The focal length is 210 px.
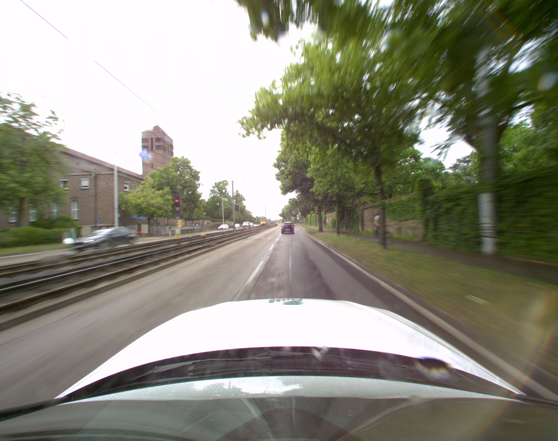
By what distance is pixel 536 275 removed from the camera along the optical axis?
4.52 meters

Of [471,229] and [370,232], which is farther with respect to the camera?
[370,232]

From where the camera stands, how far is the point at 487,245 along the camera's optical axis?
7.00m

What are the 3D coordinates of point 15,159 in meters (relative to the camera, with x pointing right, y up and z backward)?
(-25.59, 5.59, -19.95)

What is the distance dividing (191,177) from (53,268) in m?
40.3

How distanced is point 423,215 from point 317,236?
27.7 ft

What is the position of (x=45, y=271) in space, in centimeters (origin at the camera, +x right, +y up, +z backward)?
(-763, -166, -670)

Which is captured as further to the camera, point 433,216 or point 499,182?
point 433,216

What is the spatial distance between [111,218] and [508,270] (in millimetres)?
40079

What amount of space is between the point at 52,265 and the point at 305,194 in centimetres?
1916

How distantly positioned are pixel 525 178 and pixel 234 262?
9.49 m

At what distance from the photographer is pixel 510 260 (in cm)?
594

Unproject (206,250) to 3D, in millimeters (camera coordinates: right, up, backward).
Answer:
(-3863, -1580, -10522)

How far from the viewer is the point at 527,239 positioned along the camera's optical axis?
6.15m

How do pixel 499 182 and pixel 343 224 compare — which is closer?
pixel 499 182

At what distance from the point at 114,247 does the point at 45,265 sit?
15.4ft

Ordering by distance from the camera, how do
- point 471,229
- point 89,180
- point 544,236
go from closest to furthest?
1. point 544,236
2. point 471,229
3. point 89,180

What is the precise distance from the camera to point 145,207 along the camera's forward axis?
3040 centimetres

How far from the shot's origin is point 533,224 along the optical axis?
19.7 ft

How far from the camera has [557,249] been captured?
5558mm

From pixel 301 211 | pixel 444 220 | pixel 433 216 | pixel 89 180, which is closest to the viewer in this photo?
pixel 444 220

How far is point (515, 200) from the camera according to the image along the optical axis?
642cm

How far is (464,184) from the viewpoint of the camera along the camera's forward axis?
852 cm
